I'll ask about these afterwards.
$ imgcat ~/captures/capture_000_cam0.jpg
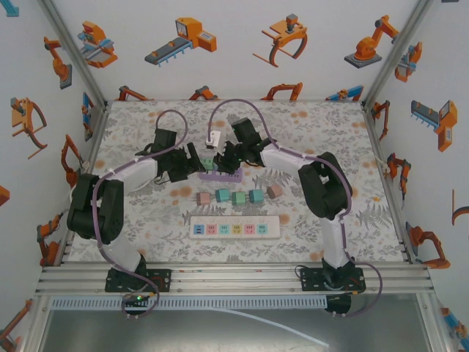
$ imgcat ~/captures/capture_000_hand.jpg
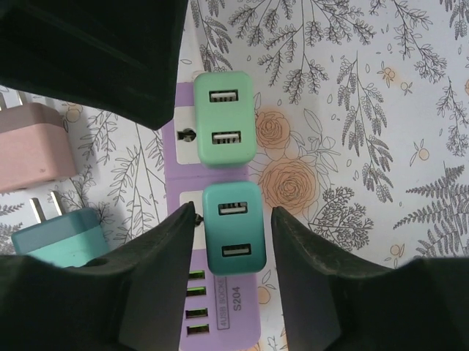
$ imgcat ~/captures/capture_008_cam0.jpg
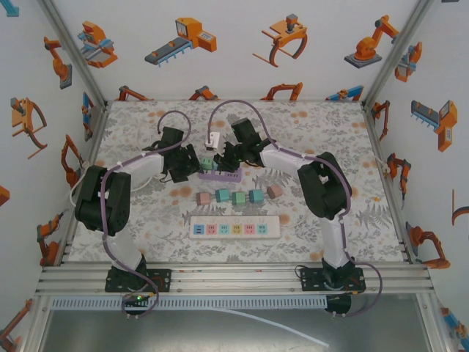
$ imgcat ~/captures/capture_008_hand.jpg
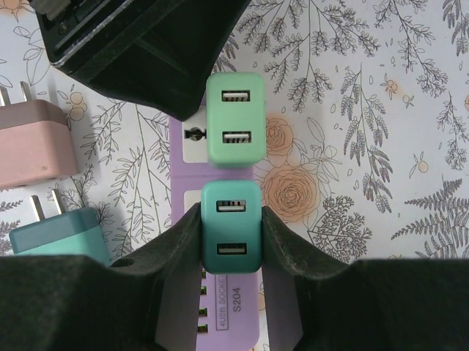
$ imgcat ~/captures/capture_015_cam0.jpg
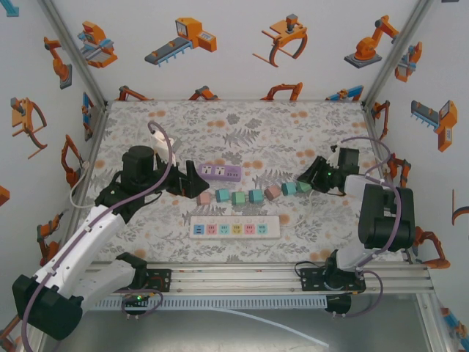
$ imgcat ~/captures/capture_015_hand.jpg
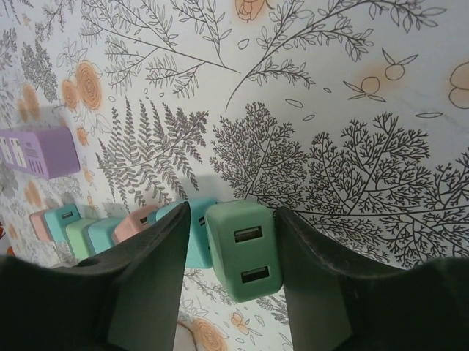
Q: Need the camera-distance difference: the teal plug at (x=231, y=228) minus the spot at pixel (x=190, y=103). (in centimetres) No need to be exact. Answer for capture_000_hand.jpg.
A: -4 cm
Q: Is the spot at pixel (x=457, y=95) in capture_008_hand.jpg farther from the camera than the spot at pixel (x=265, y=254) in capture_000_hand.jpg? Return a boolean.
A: True
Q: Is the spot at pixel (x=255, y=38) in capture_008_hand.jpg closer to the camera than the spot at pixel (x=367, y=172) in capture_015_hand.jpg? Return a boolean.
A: False
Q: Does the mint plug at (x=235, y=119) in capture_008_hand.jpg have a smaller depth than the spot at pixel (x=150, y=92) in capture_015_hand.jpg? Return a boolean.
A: True
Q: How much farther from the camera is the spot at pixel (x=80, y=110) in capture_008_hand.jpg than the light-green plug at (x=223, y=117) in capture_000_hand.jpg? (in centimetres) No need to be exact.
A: 7 cm
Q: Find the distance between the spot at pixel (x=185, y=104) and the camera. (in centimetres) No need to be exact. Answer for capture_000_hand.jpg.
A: 17 cm
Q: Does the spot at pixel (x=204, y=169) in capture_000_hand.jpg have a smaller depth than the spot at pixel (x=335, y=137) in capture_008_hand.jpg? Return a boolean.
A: True
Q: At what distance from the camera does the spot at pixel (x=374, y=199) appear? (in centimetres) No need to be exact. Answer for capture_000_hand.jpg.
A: 21 cm
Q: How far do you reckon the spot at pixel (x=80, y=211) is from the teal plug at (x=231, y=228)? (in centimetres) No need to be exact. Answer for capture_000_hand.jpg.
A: 10 cm
